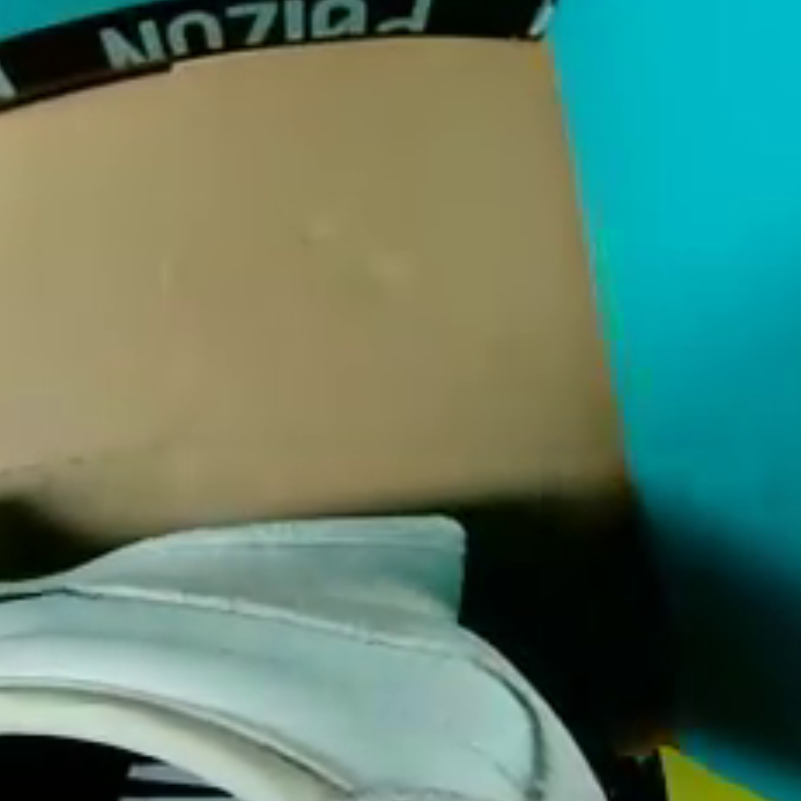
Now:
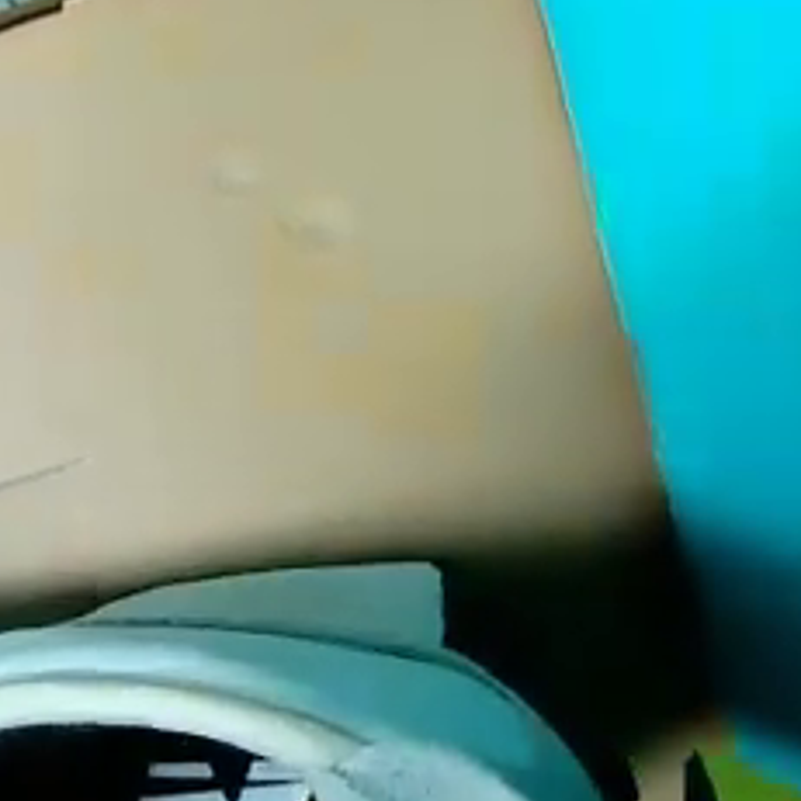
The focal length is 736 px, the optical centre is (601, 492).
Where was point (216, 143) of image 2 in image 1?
[301, 196]
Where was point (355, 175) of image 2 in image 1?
[409, 231]
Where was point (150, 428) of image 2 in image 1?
[240, 412]
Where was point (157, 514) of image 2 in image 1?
[241, 479]
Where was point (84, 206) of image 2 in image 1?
[192, 235]
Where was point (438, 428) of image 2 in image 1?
[463, 428]
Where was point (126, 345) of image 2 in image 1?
[224, 347]
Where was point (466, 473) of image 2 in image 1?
[482, 464]
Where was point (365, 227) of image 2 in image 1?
[415, 272]
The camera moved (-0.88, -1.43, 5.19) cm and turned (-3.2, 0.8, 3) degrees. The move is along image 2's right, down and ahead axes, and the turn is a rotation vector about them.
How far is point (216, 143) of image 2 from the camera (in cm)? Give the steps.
Same point in image 1: (301, 196)
Lens distortion: too large to triangulate
Estimated depth ≈ 15.0 cm
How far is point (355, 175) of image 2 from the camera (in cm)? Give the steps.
Same point in image 1: (409, 231)
Lens distortion: too large to triangulate
Estimated depth ≈ 16.1 cm
